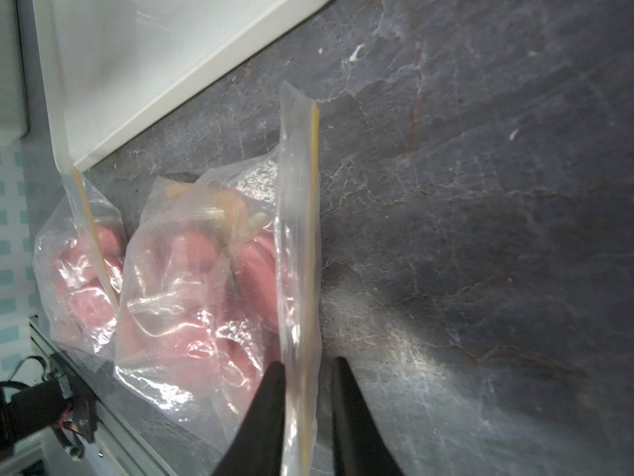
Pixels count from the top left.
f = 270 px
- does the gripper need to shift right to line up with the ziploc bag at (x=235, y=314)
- nope
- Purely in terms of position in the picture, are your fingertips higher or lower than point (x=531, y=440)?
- In the picture, the fingertips appear higher than point (x=531, y=440).
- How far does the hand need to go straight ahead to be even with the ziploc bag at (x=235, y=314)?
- Close to 0.035 metres.
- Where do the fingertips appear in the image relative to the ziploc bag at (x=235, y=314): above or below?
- In the image, the fingertips are below the ziploc bag at (x=235, y=314).
